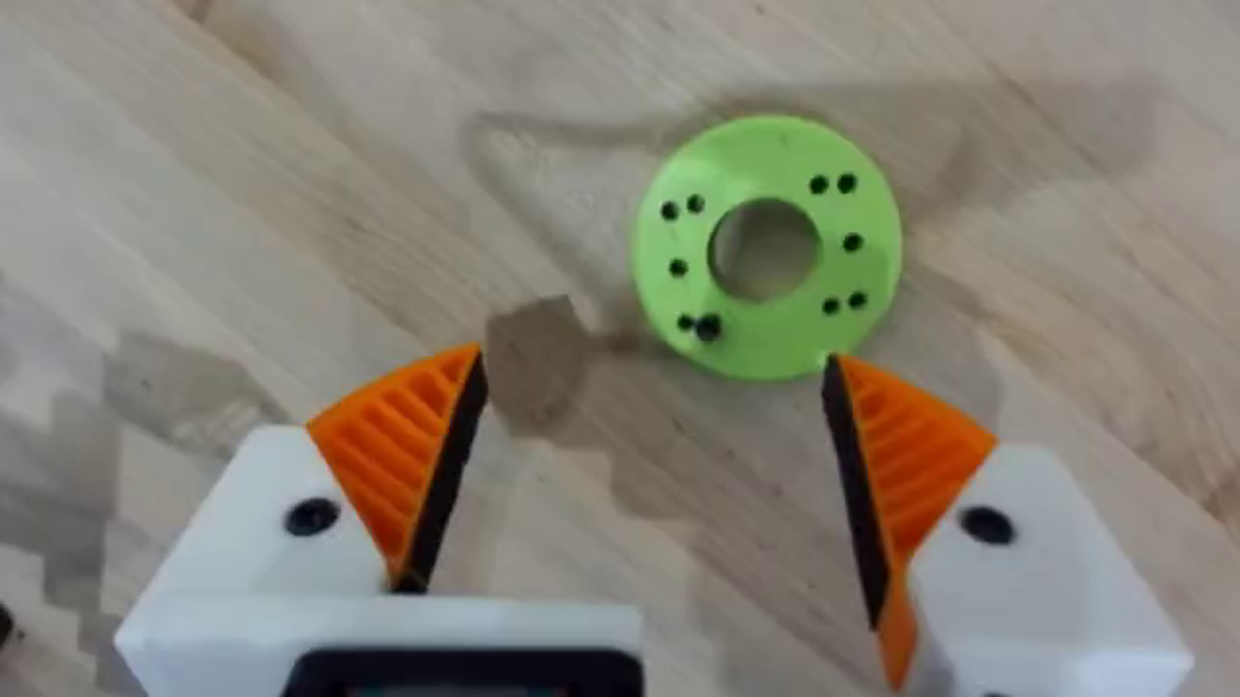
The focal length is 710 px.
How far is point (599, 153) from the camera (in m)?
0.25
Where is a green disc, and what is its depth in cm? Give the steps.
Position in the image: (760, 157)
Endpoints: (634, 247), (899, 247)
Apparent size = 899 - 634 = 265 px
Real size: about 8.7 cm
Depth = focal length * real size / apparent size = 710 * 8.7 / 265 = 23.3 cm
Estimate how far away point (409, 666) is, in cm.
10.8
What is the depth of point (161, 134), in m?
0.27
